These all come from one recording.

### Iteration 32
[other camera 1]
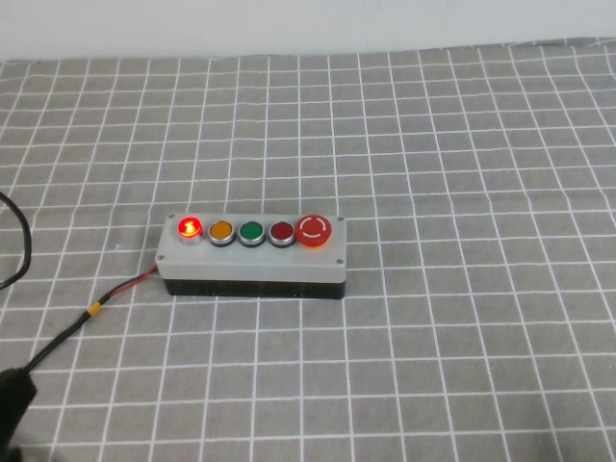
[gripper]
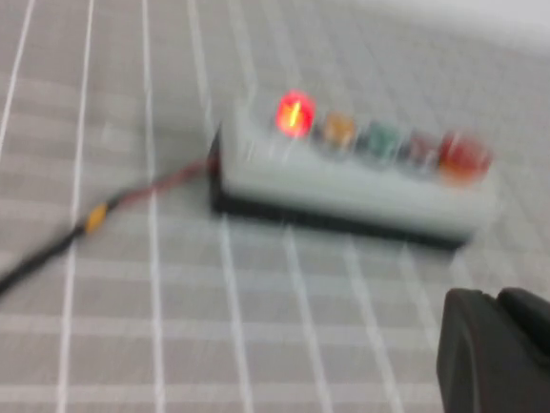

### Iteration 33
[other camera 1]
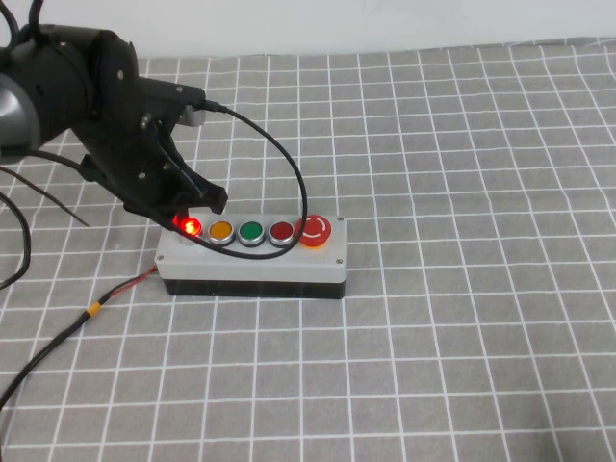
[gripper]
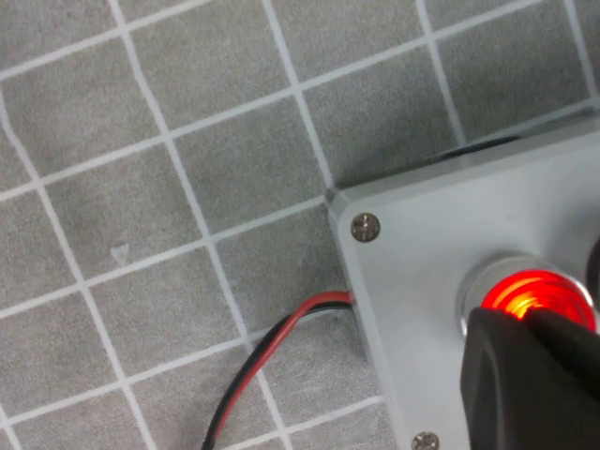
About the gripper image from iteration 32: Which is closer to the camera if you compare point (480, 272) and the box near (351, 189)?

box near (351, 189)

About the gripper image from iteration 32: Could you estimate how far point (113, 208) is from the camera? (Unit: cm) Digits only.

36.5

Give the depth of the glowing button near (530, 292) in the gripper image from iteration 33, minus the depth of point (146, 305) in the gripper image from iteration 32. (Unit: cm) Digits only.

-21.1

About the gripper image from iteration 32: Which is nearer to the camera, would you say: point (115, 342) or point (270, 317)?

point (115, 342)

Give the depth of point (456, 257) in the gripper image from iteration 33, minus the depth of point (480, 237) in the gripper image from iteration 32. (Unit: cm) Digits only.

-34.9

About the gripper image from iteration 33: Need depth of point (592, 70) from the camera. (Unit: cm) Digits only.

19.3

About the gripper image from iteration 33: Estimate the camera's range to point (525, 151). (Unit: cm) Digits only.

13.4

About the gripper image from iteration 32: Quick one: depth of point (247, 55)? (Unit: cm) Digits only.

55.7

